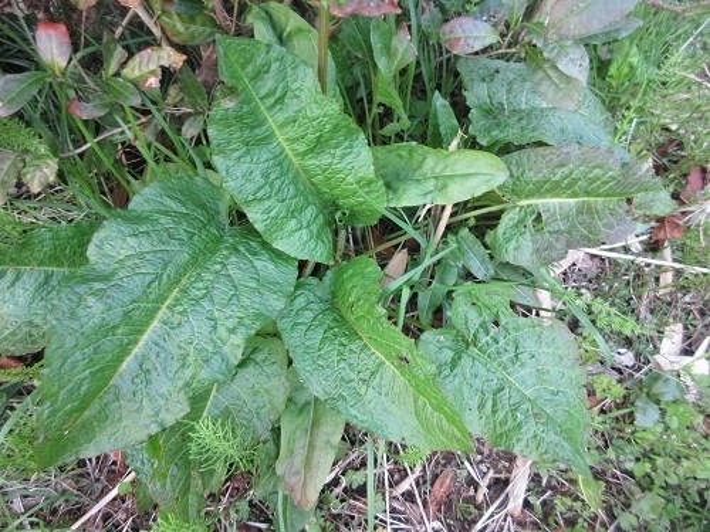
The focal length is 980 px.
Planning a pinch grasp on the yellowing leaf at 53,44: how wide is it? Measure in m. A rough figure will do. approximately 0.03 m
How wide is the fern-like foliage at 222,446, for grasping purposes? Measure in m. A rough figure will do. approximately 0.05 m
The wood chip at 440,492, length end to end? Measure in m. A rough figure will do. approximately 0.05 m
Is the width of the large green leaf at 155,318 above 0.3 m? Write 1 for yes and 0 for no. 0
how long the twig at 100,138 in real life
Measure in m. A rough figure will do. approximately 0.09 m
